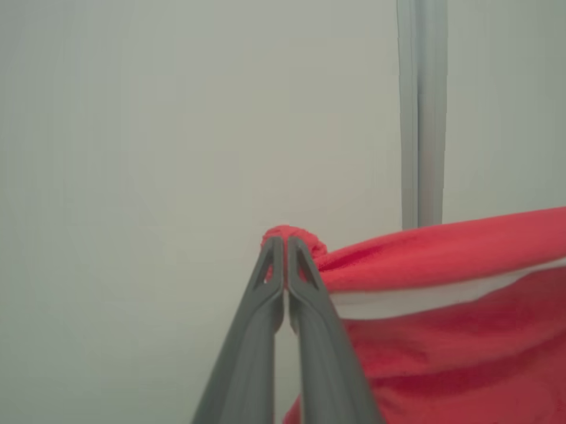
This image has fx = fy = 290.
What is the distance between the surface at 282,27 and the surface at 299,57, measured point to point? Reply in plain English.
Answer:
About 3.5 centimetres, straight-line.
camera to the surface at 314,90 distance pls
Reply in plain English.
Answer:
The camera is 34.1 centimetres from the surface at 314,90.
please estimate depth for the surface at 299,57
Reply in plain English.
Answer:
I'd estimate 32.8 centimetres.
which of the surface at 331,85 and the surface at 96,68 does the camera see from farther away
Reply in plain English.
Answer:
The surface at 331,85 is more distant.
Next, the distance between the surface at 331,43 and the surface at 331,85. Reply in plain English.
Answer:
Around 4.5 centimetres.
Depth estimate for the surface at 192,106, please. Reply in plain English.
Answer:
I'd estimate 30.6 centimetres.
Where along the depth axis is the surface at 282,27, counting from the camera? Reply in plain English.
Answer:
Looks like 31.7 centimetres.
